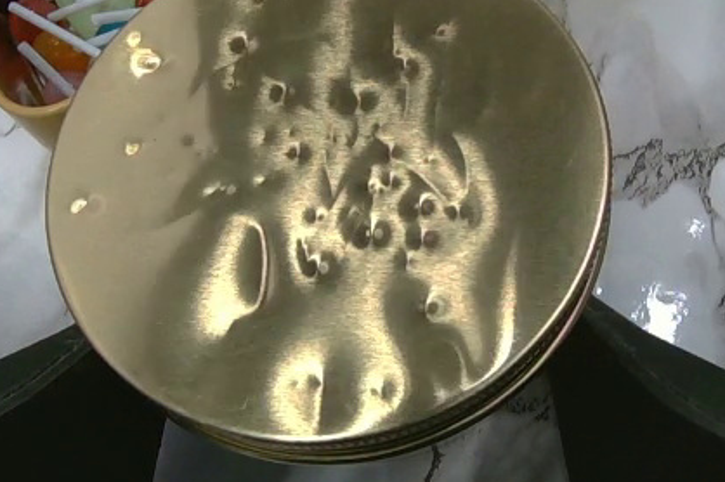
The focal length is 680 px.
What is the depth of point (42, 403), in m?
0.09
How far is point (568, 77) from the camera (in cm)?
9.8
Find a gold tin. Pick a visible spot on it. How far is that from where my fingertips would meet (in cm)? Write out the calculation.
Where the fingertips would meet: at (367, 295), depth ~ 14.9 cm
Gold tin: at (328, 210), depth ~ 9.3 cm
Ahead = object depth - fingertip depth = 9.3 - 14.9 = -5.6 cm
Right of the fingertips ~ -0.3 cm
Down from the fingertips ~ -1.9 cm
Total distance = sqrt(ahead**2 + right**2 + down**2) = sqrt((-5.6)**2 + (-0.3)**2 + (-1.9)**2) = 5.9 cm
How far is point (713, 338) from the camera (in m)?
0.15
